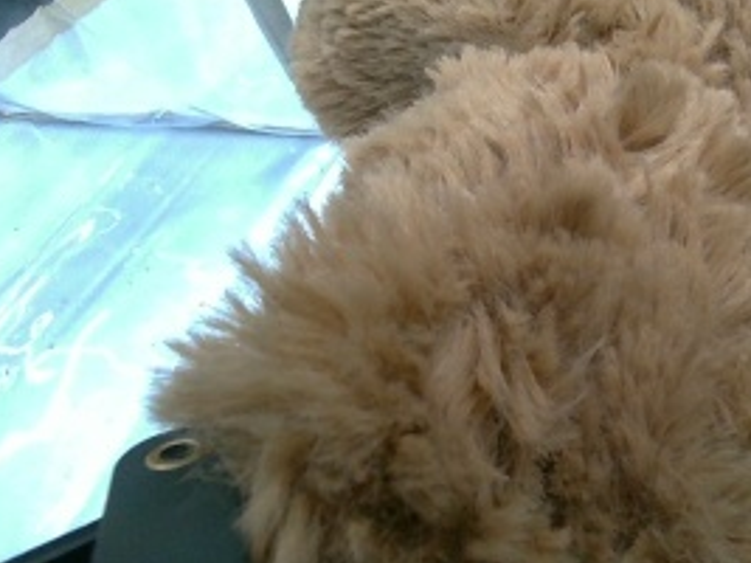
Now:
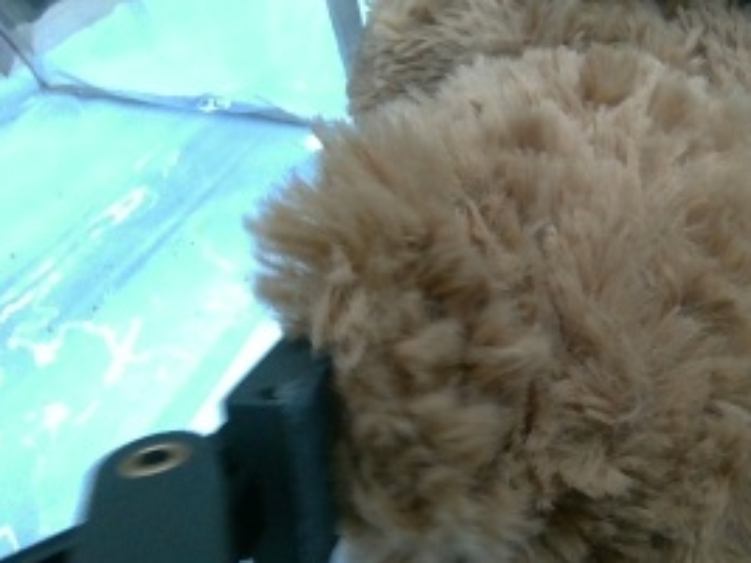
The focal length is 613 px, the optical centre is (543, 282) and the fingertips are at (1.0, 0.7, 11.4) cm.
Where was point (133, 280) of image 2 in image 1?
[89, 313]
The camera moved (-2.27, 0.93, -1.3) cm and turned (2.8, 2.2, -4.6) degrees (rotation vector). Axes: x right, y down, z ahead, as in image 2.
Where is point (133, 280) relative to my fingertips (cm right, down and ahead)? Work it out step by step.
Match in image 1: (89, 313)
Lens distortion: small
Without the rotation = (89, 313) rotated by (-2.8, -2.2, 4.6) degrees = (48, 306)
Disparity in x = 48 - 133 = -85 px
Pixels from centre = 48 - 543 = -495 px
Depth = (focal length · move right - pixels from centre · move ahead) / disparity = (613 · (-2.27) - (-495) · (-1.3)) / (-85) = (-1391.51 - 643.5) / (-85) = -2035.01 / (-85) = 23.9 cm
Right of the camera = (x - centre x) · depth / focal length = (133 - 543) · 23.9 / 613 = -16.0 cm
Down from the camera = (y - centre y) · depth / focal length = (280 - 282) · 23.9 / 613 = -0.1 cm
Offset = (right, down, depth) - fingertips = (-16.0, -0.1, 23.9) - (1.0, 0.7, 11.4) = (-17.0, -0.8, 12.5) cm
Between the fingers? no
